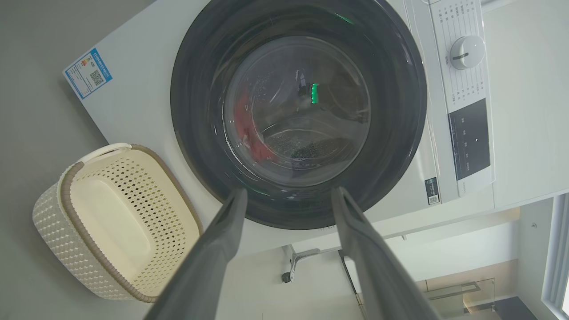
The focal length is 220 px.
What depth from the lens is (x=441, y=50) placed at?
0.356 metres

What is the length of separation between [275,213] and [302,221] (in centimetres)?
6.1

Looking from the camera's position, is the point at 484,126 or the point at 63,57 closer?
the point at 484,126

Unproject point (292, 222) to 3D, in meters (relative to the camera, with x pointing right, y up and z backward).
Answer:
(0.017, -0.114, -0.473)

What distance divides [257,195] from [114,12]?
0.747m

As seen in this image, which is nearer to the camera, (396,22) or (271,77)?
(396,22)

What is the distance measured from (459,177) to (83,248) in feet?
2.212

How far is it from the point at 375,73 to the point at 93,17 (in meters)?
0.767

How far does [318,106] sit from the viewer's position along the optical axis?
0.455m

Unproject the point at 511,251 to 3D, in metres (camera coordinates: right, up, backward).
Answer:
(3.308, -1.193, -3.014)

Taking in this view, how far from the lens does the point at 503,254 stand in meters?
3.047

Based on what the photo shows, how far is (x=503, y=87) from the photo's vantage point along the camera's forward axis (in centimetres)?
87.2

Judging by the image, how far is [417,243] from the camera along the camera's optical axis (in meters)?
3.126

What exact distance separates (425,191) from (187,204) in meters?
0.532

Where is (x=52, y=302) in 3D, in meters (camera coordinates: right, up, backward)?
(-0.384, -0.218, -0.332)

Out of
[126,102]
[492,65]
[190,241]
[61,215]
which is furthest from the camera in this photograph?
[492,65]

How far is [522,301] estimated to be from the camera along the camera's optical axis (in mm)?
3240

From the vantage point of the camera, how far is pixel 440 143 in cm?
41.3

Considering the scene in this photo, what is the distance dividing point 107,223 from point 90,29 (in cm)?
52.7

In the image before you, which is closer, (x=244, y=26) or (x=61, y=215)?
(x=61, y=215)

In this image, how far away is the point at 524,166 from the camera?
97.0cm

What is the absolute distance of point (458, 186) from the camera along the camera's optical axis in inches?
17.50

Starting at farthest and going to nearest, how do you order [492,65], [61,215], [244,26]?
[492,65]
[244,26]
[61,215]
